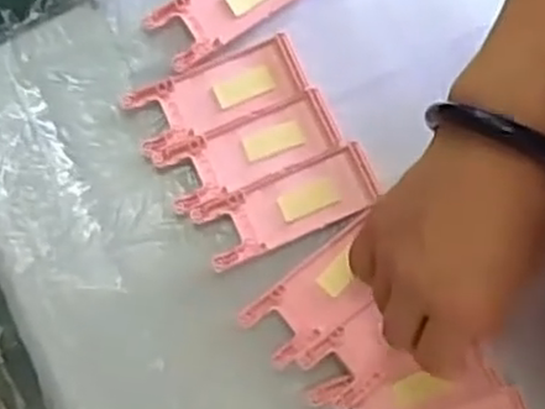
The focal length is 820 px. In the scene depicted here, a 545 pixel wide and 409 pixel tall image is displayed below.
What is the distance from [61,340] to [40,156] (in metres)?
0.105

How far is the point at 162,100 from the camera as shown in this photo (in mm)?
472

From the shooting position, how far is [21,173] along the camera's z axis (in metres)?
0.457

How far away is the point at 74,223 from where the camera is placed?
45.6 centimetres

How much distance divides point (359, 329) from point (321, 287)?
0.032 metres

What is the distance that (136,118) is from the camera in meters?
0.469

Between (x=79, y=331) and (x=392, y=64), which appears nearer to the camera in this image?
(x=79, y=331)

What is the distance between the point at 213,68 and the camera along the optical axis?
478mm

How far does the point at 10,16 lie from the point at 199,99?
13.2 centimetres

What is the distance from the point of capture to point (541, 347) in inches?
18.20

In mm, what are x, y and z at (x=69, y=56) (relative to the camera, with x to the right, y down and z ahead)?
(-118, -86, 468)

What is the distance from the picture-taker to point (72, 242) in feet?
1.492

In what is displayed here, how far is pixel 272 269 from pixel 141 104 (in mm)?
122

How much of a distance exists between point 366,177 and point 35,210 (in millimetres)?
190

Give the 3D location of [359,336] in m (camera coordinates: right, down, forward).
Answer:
(0.048, 0.073, 0.453)

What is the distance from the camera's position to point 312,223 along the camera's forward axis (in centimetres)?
46.7

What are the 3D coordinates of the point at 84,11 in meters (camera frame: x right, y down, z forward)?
(-0.110, -0.113, 0.472)

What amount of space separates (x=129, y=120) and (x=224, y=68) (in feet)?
0.210

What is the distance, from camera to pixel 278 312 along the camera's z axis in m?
0.458
